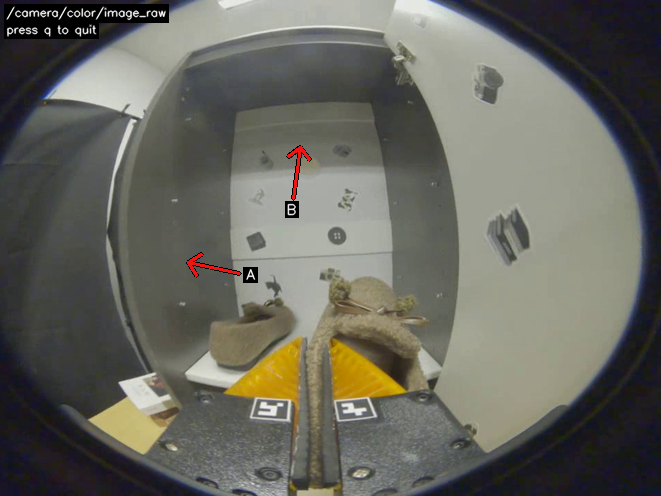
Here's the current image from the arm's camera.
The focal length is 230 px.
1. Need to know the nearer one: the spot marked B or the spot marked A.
The spot marked A.
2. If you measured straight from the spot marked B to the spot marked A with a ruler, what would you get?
Approximately 0.374 m.
